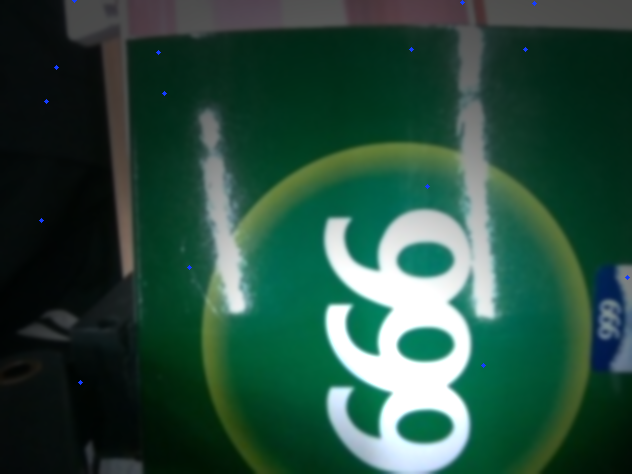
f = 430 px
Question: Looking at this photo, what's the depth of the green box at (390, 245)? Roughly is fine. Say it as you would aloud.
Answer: fifty-seven millimetres

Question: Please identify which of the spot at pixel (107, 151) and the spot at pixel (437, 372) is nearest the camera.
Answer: the spot at pixel (437, 372)

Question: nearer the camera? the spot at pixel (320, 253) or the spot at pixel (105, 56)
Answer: the spot at pixel (320, 253)

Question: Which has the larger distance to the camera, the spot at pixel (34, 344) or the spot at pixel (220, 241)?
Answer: the spot at pixel (34, 344)

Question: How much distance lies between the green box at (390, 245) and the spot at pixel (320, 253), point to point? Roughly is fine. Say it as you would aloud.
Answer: nine millimetres

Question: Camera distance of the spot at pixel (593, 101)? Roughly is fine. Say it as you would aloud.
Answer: fifty-five millimetres

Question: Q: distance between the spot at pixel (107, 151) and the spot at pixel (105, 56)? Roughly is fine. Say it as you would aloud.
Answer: sixty-six millimetres

